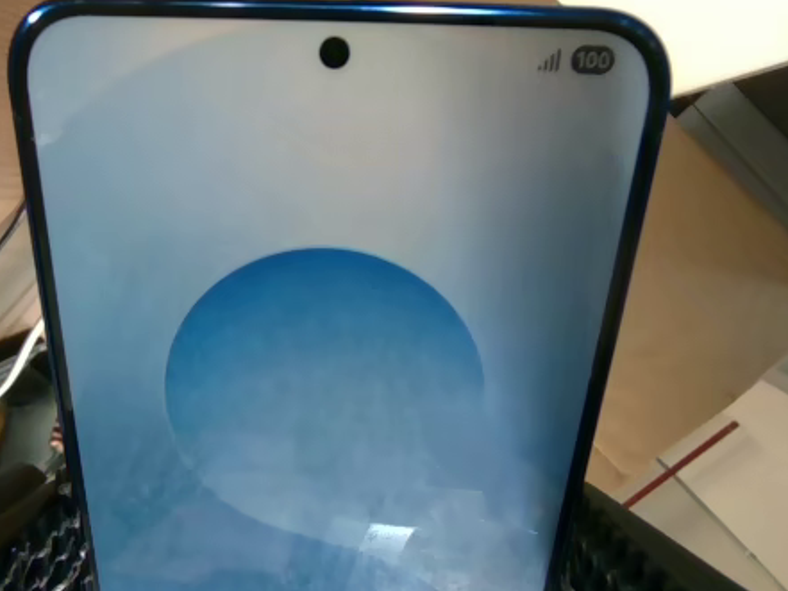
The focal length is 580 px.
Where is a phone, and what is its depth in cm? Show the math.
Location: (338, 179)
Endpoints: (43, 311), (620, 311)
Apparent span = 620 - 43 = 577 px
Actual span ≈ 7.6 cm
Distance = focal length · actual span / apparent span = 580 · 7.6 / 577 = 7.6 cm
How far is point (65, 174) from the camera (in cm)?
7.1
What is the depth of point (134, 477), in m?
0.085
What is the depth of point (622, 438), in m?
0.902
